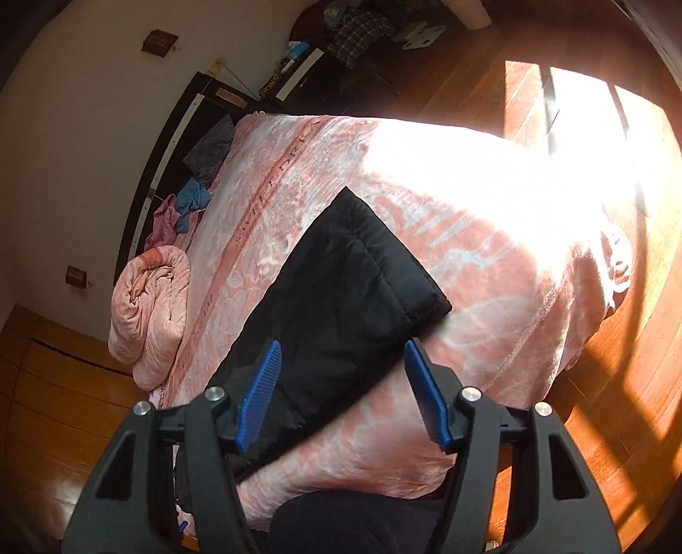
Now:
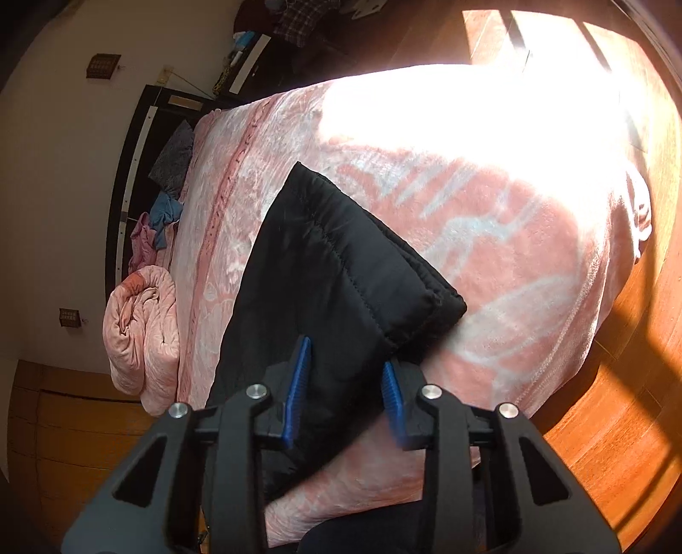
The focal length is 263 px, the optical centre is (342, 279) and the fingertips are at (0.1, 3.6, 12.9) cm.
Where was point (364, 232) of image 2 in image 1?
[397, 251]
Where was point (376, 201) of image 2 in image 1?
[401, 229]
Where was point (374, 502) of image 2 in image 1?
[358, 469]
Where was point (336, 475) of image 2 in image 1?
[331, 436]
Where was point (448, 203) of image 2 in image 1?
[451, 239]
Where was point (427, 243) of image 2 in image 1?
[432, 264]
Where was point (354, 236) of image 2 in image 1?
[389, 252]
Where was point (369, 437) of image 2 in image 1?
[367, 401]
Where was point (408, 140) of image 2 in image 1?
[432, 188]
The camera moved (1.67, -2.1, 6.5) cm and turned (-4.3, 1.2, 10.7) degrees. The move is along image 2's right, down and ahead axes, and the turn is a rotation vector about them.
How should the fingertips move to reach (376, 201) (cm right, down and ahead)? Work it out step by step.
In image 1: (401, 229)
Lens distortion: small
Corrected for the turn = (401, 229) rotated by (4.3, -1.2, -10.7) degrees = (384, 199)
Parallax in x = 384 − 376 = 8 px, too small to triangulate
Depth by eye ≈ 17.7 cm
Right of the camera ≈ 2.4 cm
Down from the camera ≈ -5.4 cm
From the fingertips = (right, down, depth) − fingertips = (2.4, -5.4, 17.7) − (0.1, 3.6, 12.9) = (2.3, -9.0, 4.8) cm
Between the fingers? no
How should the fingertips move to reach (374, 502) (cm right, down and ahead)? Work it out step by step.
In image 1: (358, 469)
Lens distortion: too large to triangulate
Depth by eye ≈ 16.0 cm
Right of the camera ≈ 2.7 cm
Down from the camera ≈ 18.8 cm
From the fingertips = (right, down, depth) − fingertips = (2.7, 18.8, 16.0) − (0.1, 3.6, 12.9) = (2.6, 15.2, 3.1) cm
Between the fingers? no
